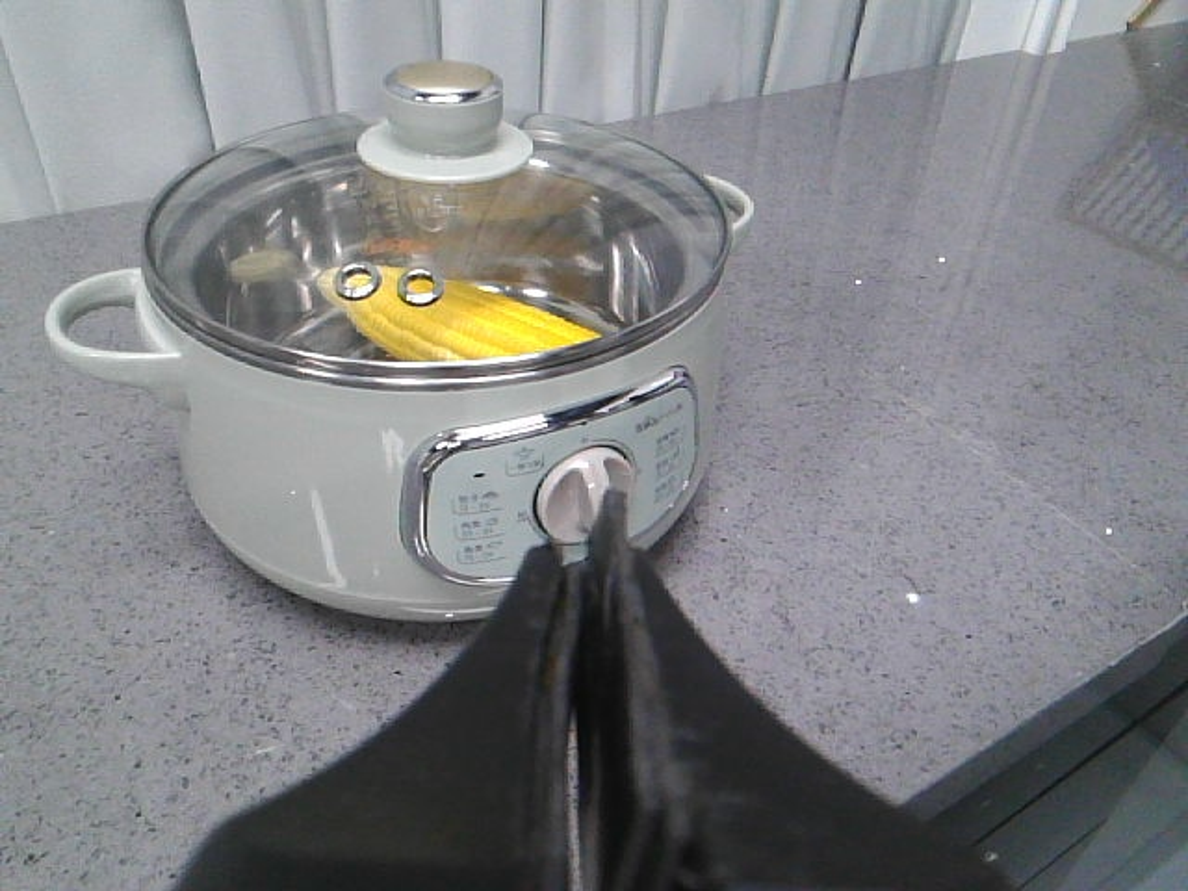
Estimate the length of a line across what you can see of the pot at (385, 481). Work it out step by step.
True size ≈ 26.0 cm
Edge pixels: (218, 533), (653, 151)
Size in the image = √((653 - 218)² + (533 - 151)²) = 579 px
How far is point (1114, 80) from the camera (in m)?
1.053
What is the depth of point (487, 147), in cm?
35.9
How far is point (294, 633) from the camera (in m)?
0.377
